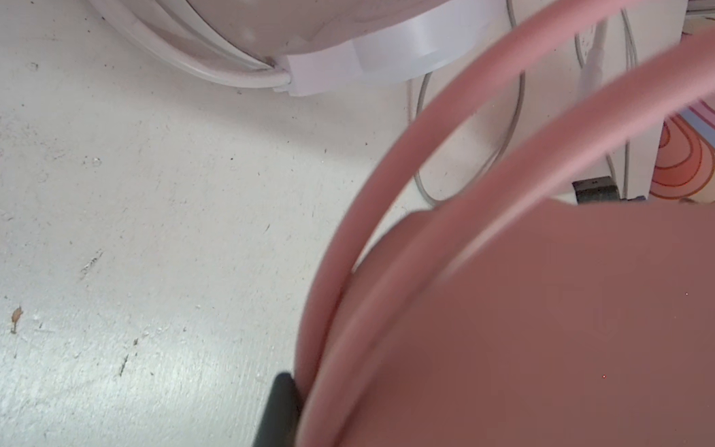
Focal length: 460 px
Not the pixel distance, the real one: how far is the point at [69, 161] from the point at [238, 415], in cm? 17.5 cm
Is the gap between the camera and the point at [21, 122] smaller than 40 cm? Yes
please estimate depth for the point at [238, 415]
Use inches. 11.4 in
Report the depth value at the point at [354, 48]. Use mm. 208 mm
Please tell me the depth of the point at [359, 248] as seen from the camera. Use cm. 8.1 cm
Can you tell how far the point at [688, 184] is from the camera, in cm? 76.5 cm
